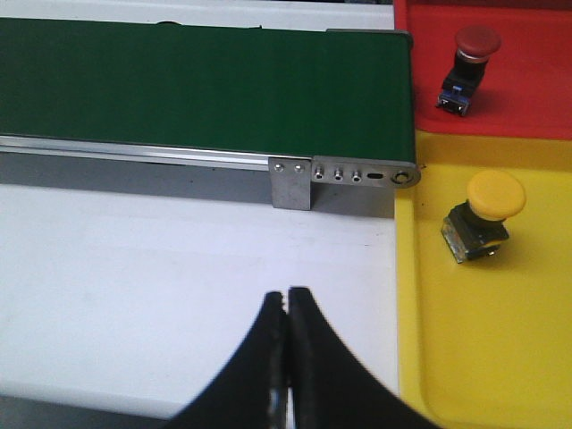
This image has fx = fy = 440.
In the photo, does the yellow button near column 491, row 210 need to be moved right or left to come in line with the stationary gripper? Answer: left
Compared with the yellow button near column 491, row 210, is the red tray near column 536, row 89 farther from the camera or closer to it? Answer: farther
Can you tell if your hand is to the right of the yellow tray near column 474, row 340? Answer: nope
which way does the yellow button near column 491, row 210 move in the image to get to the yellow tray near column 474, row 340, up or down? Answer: down
